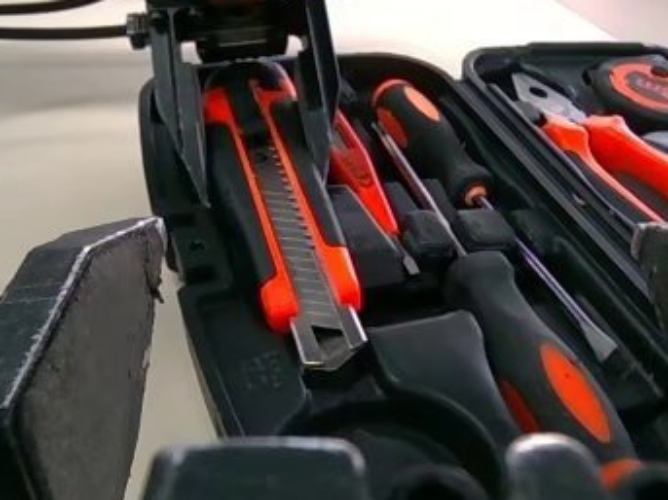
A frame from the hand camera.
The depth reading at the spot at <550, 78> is 0.366 m.
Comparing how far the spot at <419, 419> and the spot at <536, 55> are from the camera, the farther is the spot at <536, 55>.
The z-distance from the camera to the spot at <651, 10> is 0.551 m.
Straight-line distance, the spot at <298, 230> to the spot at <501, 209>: 0.091 m.
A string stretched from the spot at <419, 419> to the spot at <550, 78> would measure 0.220 m.
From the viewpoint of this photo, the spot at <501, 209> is 0.291 m away.
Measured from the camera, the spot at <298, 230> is 0.240 m away.
